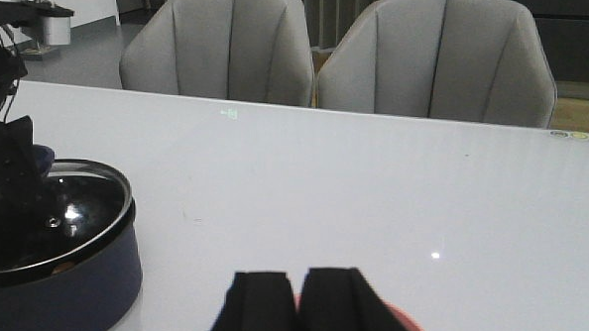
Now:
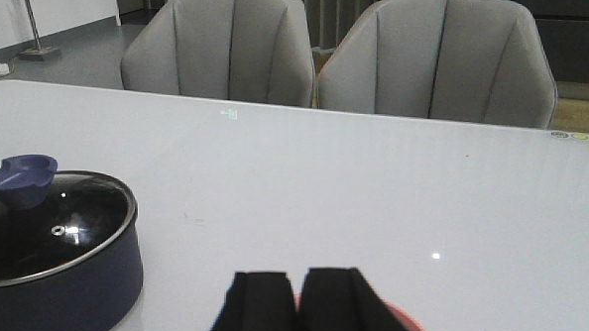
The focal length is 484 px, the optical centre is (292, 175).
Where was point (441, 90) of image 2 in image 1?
[441, 90]
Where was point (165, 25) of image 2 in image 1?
[164, 24]
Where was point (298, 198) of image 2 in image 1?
[298, 198]
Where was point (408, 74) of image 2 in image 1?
[407, 74]
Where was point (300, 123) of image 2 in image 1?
[300, 122]
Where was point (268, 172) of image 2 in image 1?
[267, 172]
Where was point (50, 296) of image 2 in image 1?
[48, 296]
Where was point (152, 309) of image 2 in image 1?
[151, 309]
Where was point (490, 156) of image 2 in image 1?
[490, 155]
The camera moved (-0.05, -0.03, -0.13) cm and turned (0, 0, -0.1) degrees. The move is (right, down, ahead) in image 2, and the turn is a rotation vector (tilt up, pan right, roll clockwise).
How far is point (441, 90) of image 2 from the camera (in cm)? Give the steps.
In image 1: (441, 90)
Lens distortion: small
Without the rotation = (441, 90) rotated by (0, 0, 0.1) degrees = (441, 90)
Parallax in x = 441 - 441 = 0 px, too small to triangulate
Depth ≈ 101.8 cm
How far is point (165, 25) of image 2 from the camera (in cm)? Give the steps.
In image 1: (164, 24)
Lens distortion: small
Without the rotation = (164, 24) rotated by (0, 0, 0.1) degrees = (164, 24)
Parallax in x = 164 - 165 = -1 px, too small to triangulate
Depth ≈ 113.6 cm
